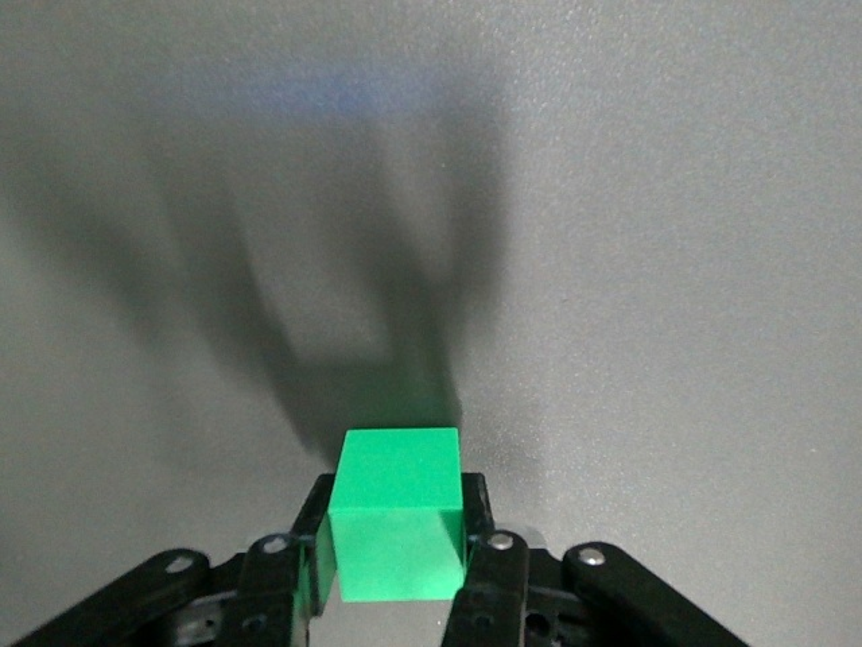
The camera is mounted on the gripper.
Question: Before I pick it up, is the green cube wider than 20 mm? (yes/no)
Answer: Yes

